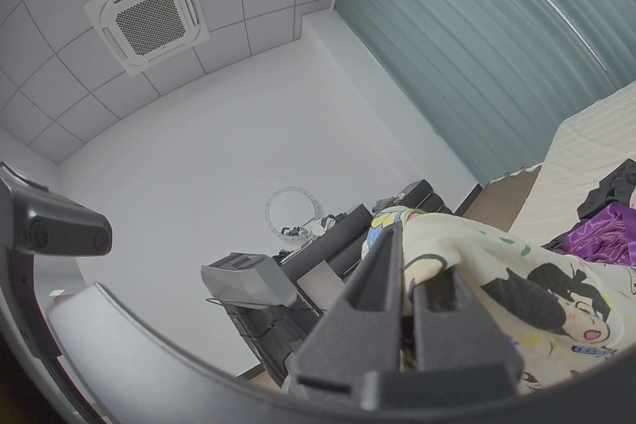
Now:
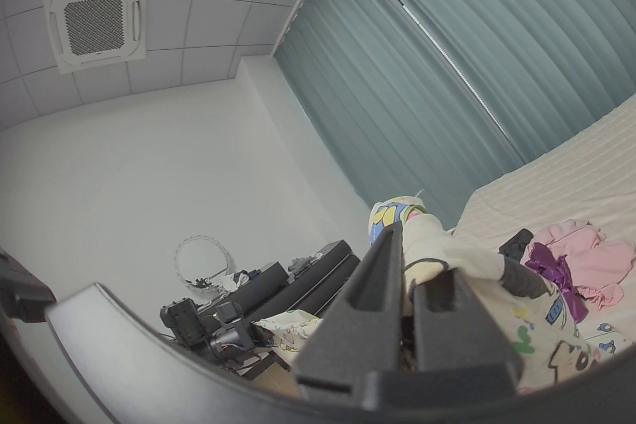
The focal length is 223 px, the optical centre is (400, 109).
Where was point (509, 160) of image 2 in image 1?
[600, 86]
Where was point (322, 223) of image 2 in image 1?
[403, 164]
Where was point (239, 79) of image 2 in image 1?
[305, 37]
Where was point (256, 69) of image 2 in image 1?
[320, 25]
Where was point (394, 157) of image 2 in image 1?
[472, 91]
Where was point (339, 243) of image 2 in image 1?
[421, 183]
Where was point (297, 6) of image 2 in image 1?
out of view
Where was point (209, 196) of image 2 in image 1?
[294, 150]
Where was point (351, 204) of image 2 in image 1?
[431, 144]
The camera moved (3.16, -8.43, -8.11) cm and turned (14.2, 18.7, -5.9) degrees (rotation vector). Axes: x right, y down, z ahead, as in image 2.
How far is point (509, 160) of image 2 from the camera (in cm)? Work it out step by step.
In image 1: (600, 86)
Lens distortion: too large to triangulate
Depth ≈ 152.3 cm
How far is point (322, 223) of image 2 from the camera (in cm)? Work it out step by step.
In image 1: (403, 164)
Lens distortion: too large to triangulate
Depth ≈ 211.2 cm
